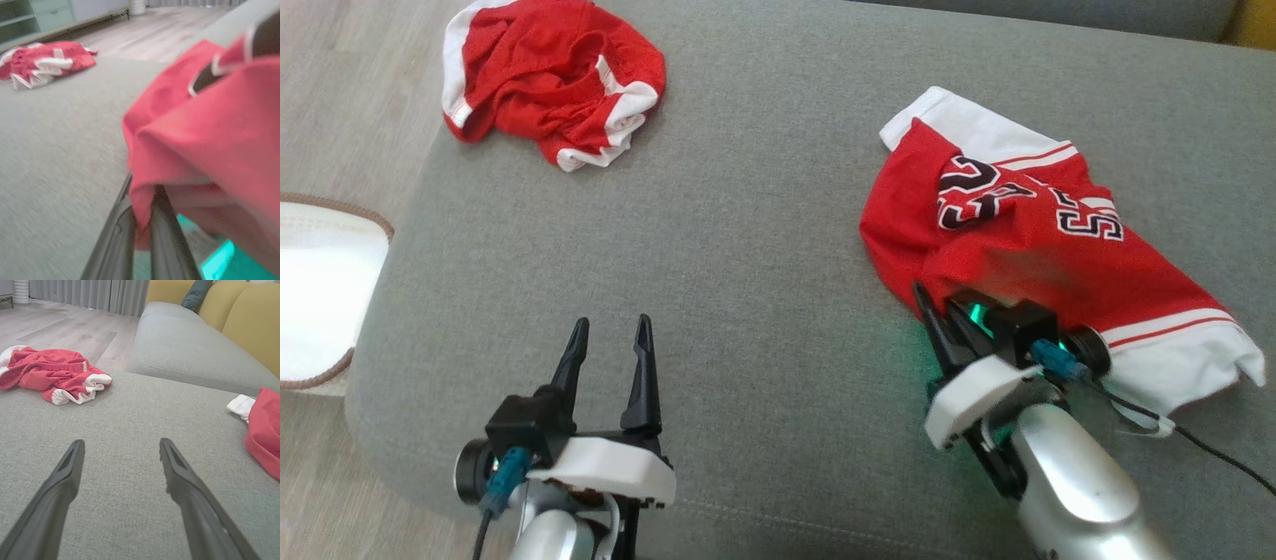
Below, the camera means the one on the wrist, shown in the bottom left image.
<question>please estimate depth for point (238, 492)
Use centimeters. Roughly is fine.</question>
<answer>The distance between the lens and point (238, 492) is 22 cm.</answer>
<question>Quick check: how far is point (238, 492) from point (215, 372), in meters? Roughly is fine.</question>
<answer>In the real scene, point (238, 492) and point (215, 372) are separated by 0.50 m, point to point.</answer>
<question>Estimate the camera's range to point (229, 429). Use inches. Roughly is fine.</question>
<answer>The estimated depth of point (229, 429) from the camera is 12 in.</answer>
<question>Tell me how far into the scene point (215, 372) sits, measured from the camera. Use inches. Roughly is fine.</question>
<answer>Relative to the camera, point (215, 372) sits at a depth of 25 in.</answer>
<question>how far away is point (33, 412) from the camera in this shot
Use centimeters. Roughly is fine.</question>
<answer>The z-distance from the camera to point (33, 412) is 26 cm.</answer>
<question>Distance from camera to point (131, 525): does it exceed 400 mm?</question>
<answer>No.</answer>
